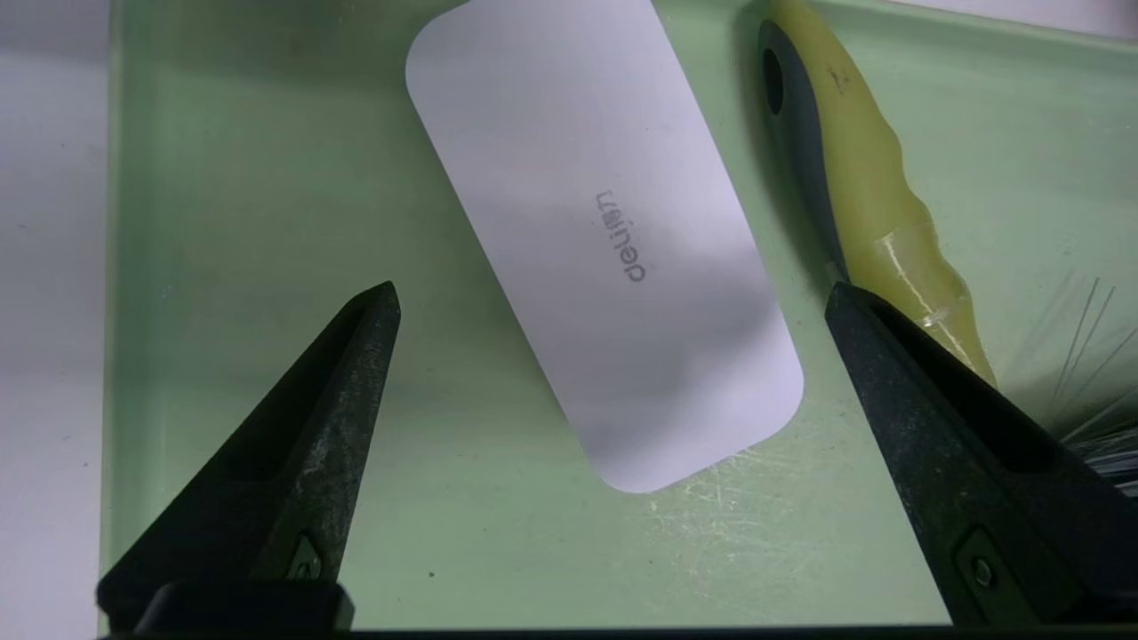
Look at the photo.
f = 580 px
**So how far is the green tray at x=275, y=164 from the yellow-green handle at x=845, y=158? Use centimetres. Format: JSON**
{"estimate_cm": 15.3}

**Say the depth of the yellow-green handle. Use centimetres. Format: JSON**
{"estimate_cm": 14.3}

